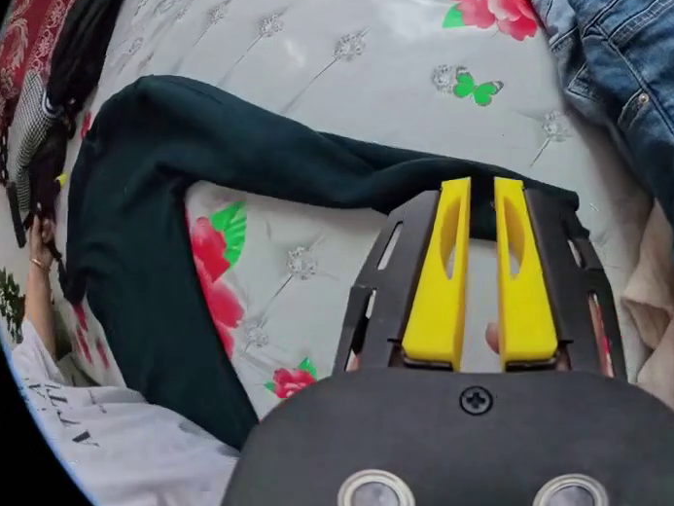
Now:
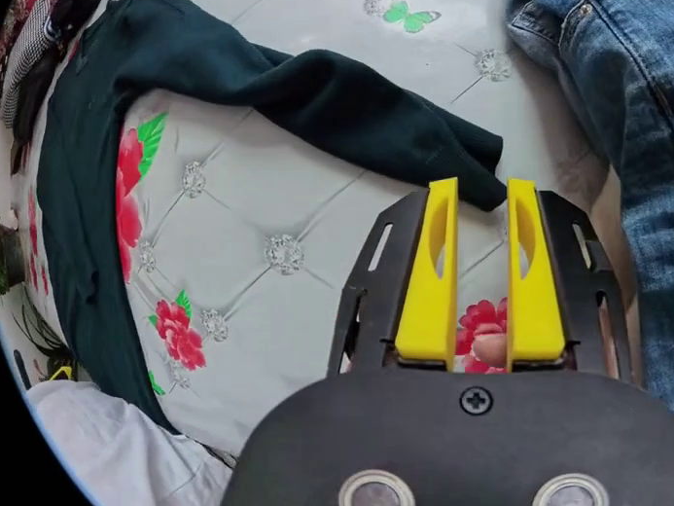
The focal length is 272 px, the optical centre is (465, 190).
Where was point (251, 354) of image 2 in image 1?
hidden
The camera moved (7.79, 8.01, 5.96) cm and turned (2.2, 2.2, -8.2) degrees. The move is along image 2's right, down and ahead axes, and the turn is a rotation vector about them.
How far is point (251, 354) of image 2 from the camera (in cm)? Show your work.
Same point in image 1: hidden, so can't triangulate
Estimated depth ≈ 17.9 cm
